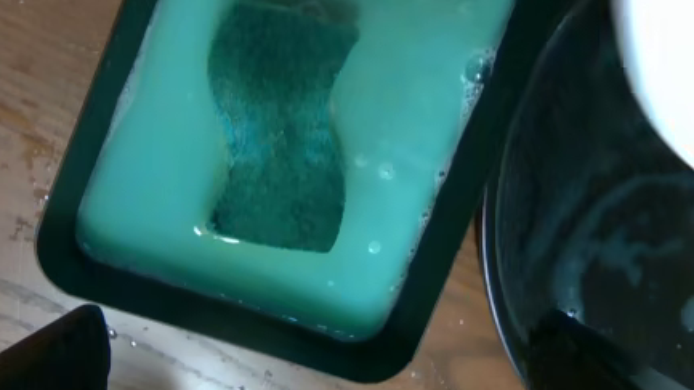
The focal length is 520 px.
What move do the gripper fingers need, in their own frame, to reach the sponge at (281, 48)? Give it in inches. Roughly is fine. 1 inch left, 0 inches up, 7 inches forward
